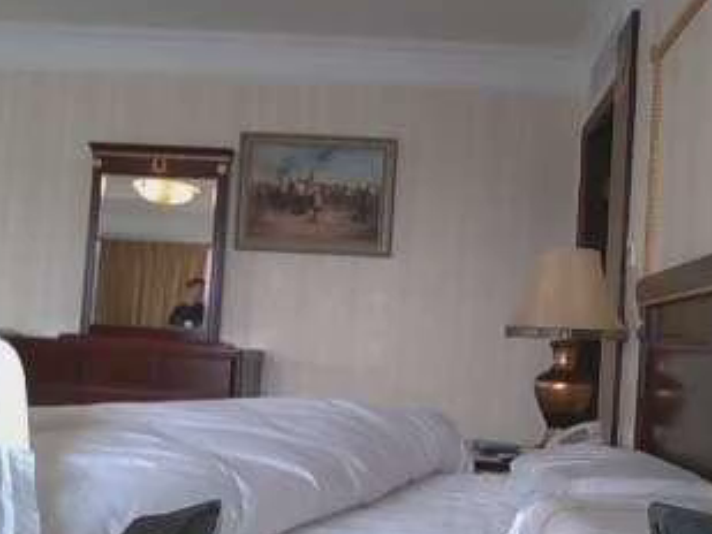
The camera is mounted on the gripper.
what is distance between point column 266, row 288 and point column 111, row 100
(in metres)
=> roughly 1.26 m
Length of the straight line joining point column 680, row 309 and point column 404, row 1 in metres?
=> Estimated: 2.27 m.
What is the range offset of point column 404, row 1 behind point column 680, row 309 in metres?
=> By about 1.77 m.
